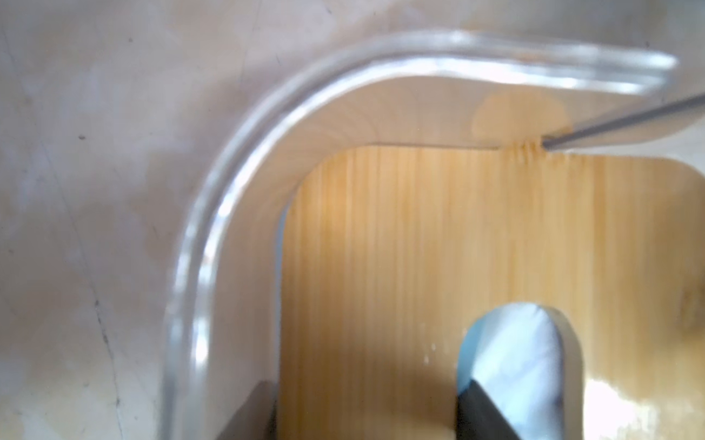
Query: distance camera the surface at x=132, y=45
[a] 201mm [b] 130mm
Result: b
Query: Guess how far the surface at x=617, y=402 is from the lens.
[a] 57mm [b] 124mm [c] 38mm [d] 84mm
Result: d
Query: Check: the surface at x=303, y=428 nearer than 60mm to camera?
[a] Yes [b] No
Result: b
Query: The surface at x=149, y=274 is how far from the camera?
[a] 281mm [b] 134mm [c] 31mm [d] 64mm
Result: b
